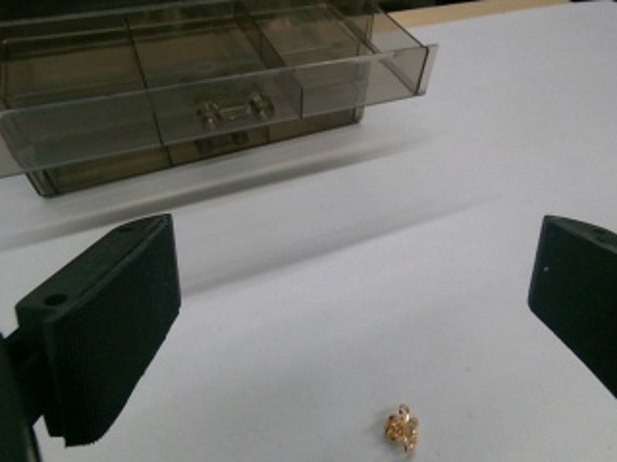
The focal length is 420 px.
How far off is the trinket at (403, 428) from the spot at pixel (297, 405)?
about 0.048 m
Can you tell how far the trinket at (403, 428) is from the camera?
about 0.178 m
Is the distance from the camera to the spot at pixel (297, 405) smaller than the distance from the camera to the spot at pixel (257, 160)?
yes
